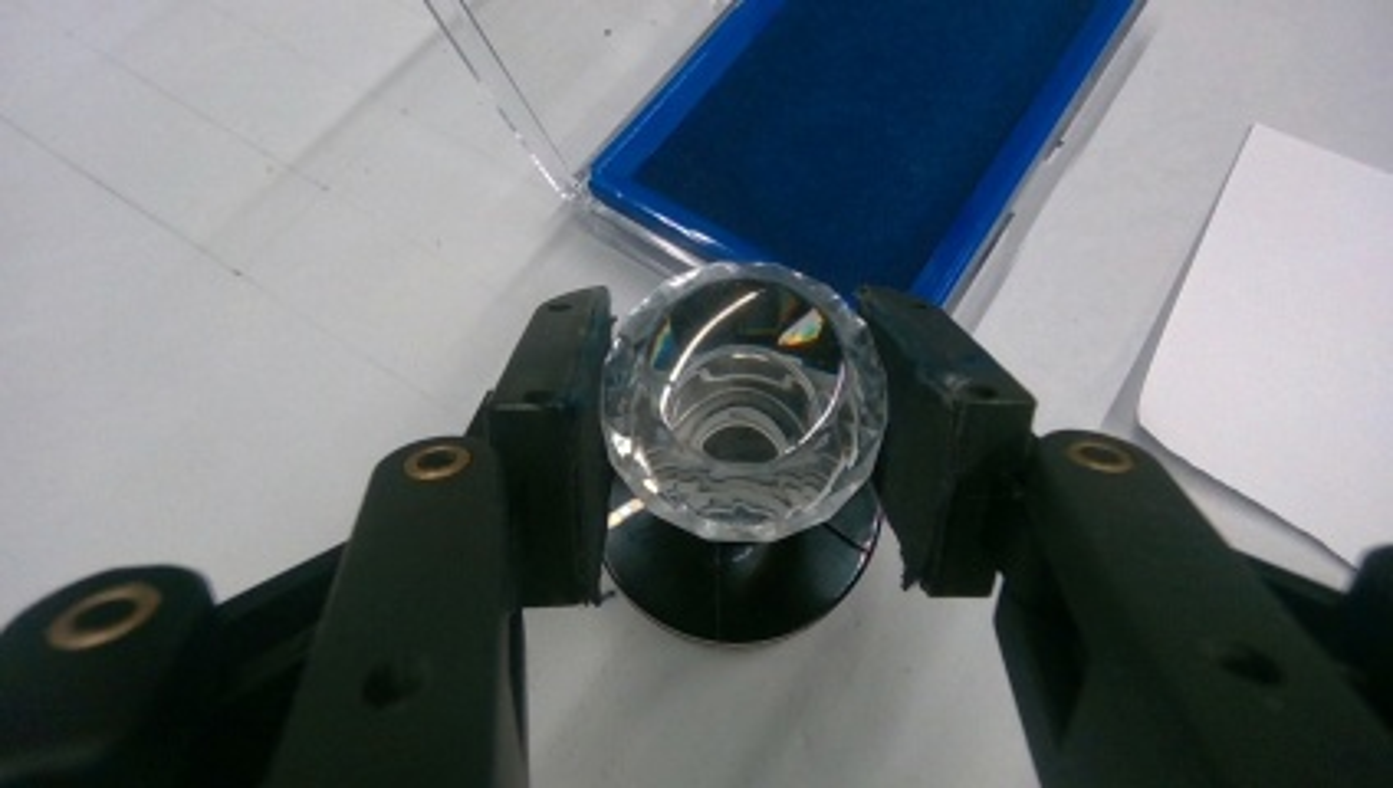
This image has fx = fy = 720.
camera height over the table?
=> about 0.146 metres
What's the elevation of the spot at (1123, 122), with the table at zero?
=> about 0.000 metres
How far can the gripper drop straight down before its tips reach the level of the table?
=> about 0.048 metres
